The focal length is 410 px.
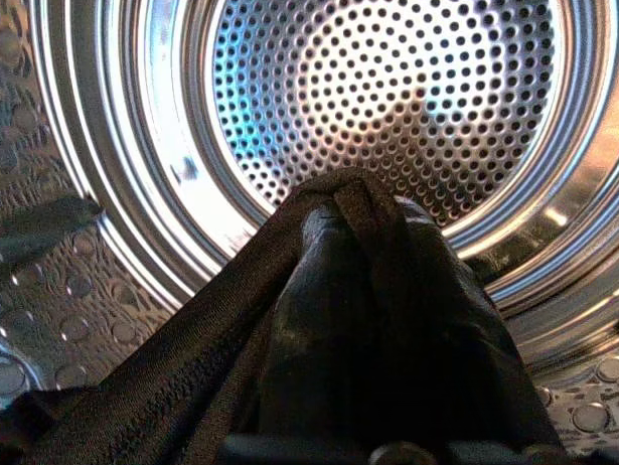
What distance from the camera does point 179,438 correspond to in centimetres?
7.7

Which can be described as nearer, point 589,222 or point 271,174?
point 589,222

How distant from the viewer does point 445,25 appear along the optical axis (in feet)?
1.158

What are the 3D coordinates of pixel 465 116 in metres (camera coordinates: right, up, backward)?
(0.144, 0.108, -0.374)

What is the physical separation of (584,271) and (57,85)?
1.613 feet

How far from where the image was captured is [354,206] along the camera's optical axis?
9.0 cm

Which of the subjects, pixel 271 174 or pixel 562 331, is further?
pixel 271 174

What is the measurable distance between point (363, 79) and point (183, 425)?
1.218 feet

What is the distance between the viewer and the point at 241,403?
0.256 feet

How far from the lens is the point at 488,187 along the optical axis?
1.292 ft

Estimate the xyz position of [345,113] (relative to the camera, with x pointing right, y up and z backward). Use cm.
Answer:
(3.6, 12.0, -40.7)

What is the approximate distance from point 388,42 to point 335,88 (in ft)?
0.209

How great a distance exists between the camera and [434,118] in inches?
15.04

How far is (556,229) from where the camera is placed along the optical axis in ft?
1.170

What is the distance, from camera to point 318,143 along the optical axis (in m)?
0.424

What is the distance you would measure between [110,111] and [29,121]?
6.9 centimetres

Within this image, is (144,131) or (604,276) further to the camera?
(144,131)
